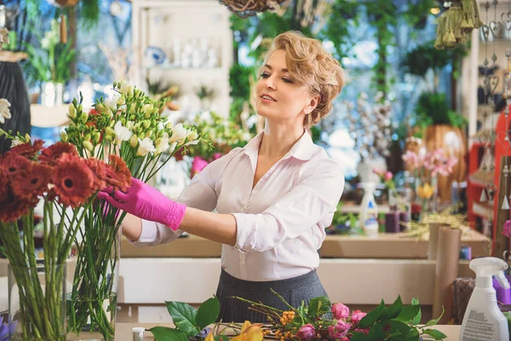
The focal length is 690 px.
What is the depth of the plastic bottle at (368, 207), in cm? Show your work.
Endpoints: (364, 182), (362, 227)
Real size ≈ 25.4 cm
Size in pixels = √((364 - 362)² + (227 - 182)²) = 45 px
Distance from the camera = focal length · real size / size in pixels = 690 · 25.4 / 45 = 389.5 cm
